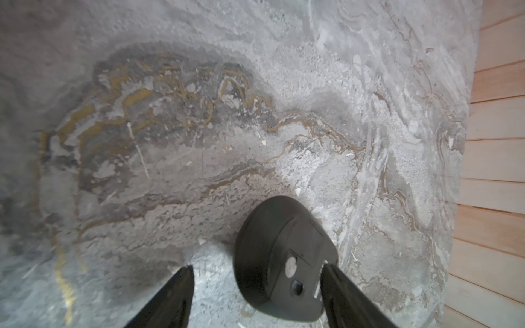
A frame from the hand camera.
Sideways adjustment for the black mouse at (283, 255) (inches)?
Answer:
0.5 inches to the right
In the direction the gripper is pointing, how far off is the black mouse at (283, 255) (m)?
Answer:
~0.006 metres
